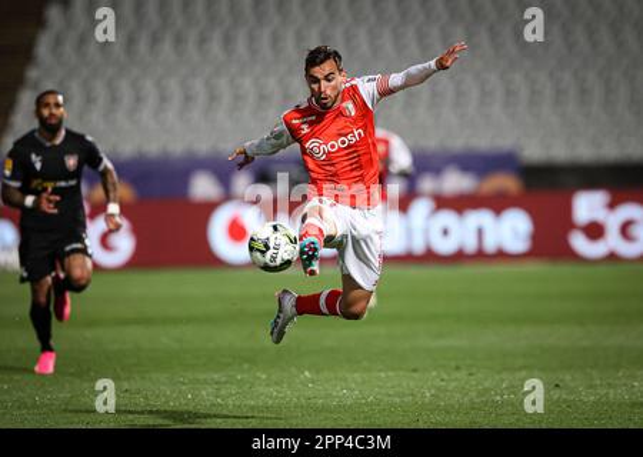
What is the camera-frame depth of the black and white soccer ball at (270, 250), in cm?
1391.4
